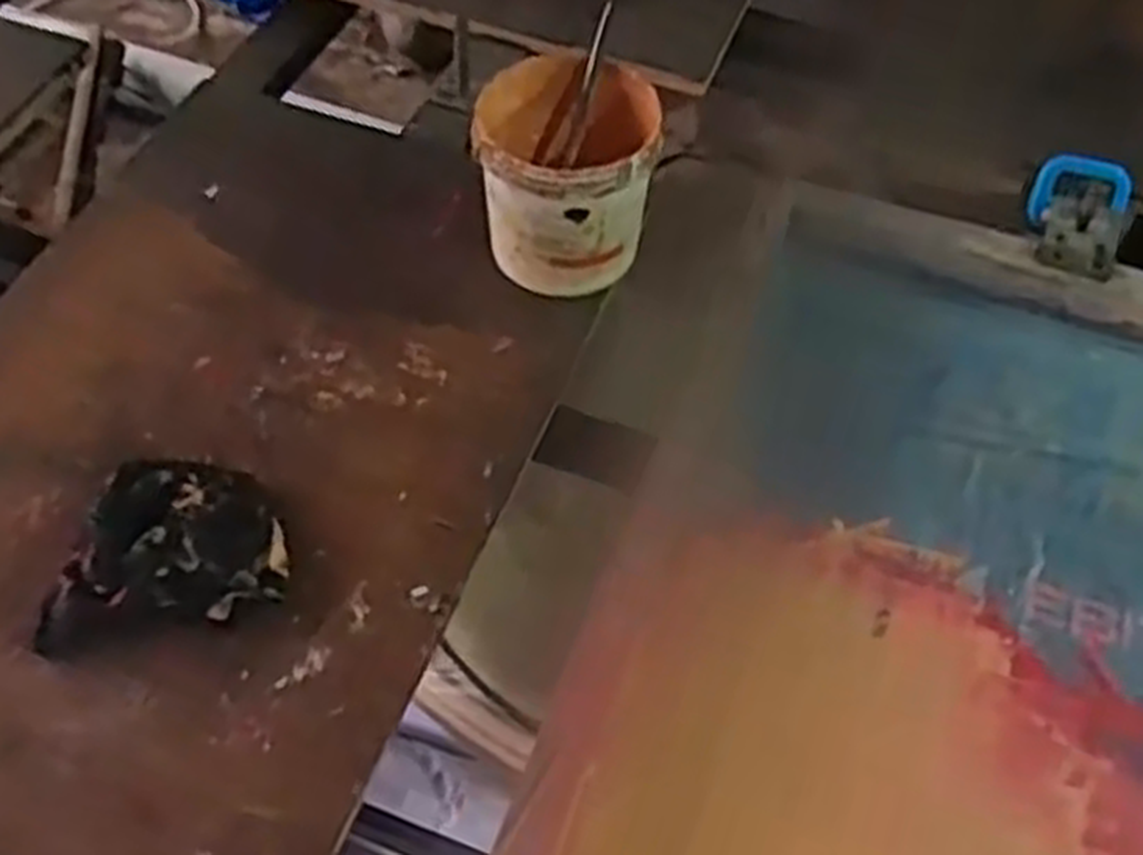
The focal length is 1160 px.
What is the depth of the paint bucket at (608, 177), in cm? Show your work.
Opposite edges: (566, 54), (566, 298)
Physical size ≈ 17.5 cm
Size in pixels = 298 - 54 = 244 px
Distance = focal length × physical size / size in pixels = 1160 × 17.5 / 244 = 83.2 cm
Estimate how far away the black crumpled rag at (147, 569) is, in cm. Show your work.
Opposite edges: (41, 605), (290, 558)
Physical size ≈ 15.1 cm
Size in pixels = √((290 - 41)² + (605 - 558)²) = 253 px
Distance = focal length × physical size / size in pixels = 1160 × 15.1 / 253 = 69.2 cm
